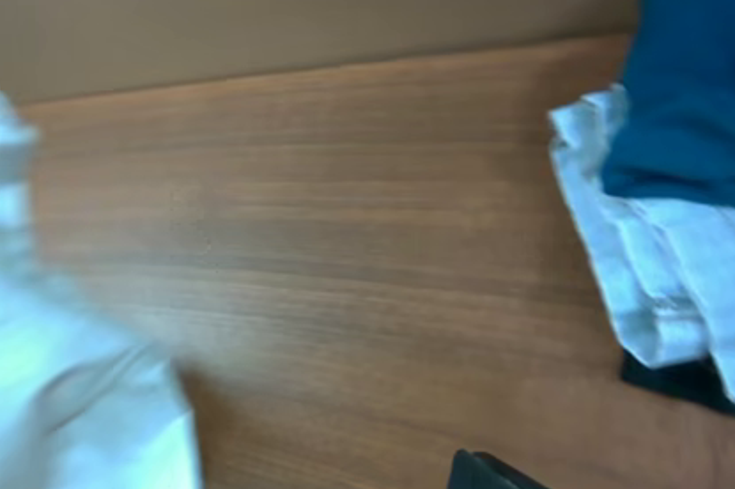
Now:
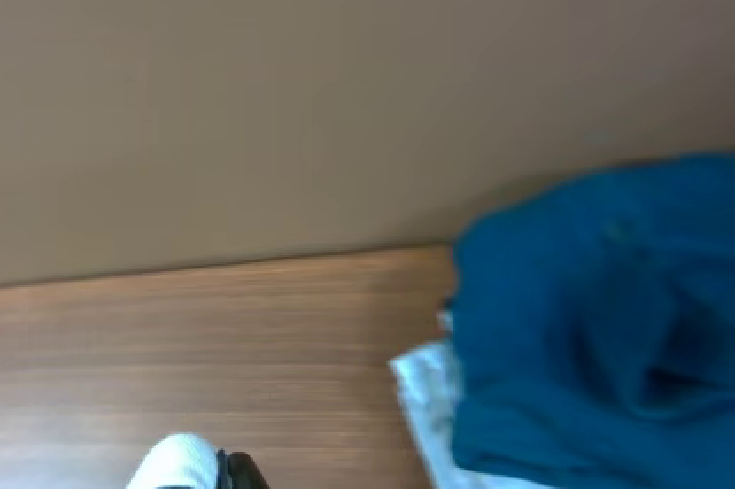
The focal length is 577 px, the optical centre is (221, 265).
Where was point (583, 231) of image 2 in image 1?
out of view
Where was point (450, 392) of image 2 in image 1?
[611, 128]
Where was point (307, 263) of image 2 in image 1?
[467, 55]
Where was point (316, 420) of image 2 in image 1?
[457, 189]
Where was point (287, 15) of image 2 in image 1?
out of view
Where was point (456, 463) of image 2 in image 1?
[604, 192]
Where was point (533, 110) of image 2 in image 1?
out of view
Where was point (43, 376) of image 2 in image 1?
[197, 155]
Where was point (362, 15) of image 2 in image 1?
out of view
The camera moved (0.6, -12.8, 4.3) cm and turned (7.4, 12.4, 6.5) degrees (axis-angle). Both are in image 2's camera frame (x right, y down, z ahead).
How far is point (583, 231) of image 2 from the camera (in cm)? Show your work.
Match in image 1: out of view, so can't triangulate
Depth ≈ 31.7 cm
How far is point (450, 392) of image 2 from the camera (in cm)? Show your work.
Match in image 1: (611, 128)
Lens distortion: small
Corrected for the turn = (611, 128) rotated by (-7.4, -12.4, -6.5) degrees = (432, 184)
Disparity in y = 184 - 392 = -208 px
Pixels from centre = 184 - 265 = -81 px
Depth = (focal length × move down - pixels from centre × move ahead) / disparity = (577 × (-12.8) - (-81) × 4.3) / (-208) = (-7385.6 - (-348.3)) / (-208) = -7037.3 / (-208) = 33.8 cm
